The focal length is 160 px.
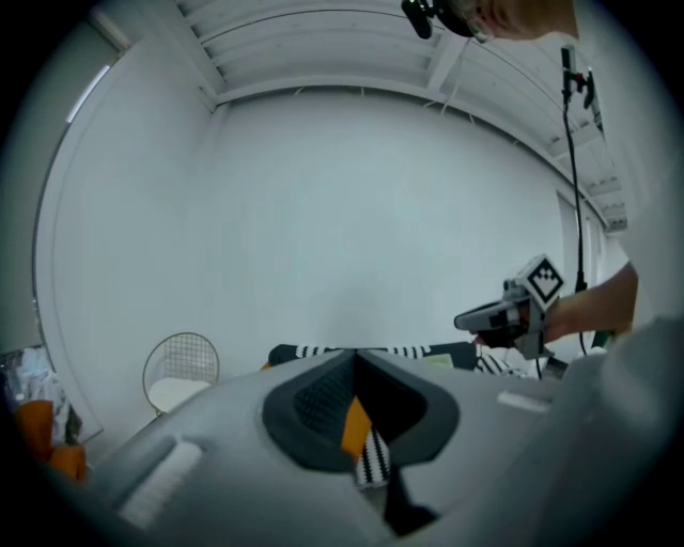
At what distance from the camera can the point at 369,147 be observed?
1.05 metres

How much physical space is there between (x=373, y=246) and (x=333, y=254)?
0.921 ft

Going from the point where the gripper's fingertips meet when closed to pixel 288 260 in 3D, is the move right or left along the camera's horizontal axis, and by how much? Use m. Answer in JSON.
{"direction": "left", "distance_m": 0.436}

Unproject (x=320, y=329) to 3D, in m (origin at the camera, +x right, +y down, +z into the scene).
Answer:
(-0.212, 0.406, 1.110)

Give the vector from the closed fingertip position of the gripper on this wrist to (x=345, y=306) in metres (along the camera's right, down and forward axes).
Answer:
(-0.034, 0.177, 1.000)

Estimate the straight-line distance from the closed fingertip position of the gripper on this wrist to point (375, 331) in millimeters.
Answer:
1094

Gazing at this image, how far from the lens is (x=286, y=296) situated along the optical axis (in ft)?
3.56

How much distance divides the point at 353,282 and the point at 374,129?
4.124ft

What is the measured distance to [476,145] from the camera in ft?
3.55

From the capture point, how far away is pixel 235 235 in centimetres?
102.7

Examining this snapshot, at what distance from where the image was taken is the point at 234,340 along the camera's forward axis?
1051 millimetres

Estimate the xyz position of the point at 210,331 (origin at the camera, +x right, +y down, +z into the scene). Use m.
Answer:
(-1.146, 0.480, 1.029)

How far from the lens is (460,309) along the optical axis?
114.2cm

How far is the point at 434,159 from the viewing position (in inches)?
42.41

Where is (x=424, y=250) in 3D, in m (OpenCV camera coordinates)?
(0.555, -0.170, 1.112)

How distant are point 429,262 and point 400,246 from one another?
0.26 meters

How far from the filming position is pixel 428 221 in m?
1.10

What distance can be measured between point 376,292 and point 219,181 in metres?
1.54

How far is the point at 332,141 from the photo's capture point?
1037mm

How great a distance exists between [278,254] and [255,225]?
279 mm

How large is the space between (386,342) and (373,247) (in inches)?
27.87

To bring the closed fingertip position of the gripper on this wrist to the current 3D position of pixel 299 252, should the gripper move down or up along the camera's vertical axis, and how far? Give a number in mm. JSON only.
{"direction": "up", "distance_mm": 198}
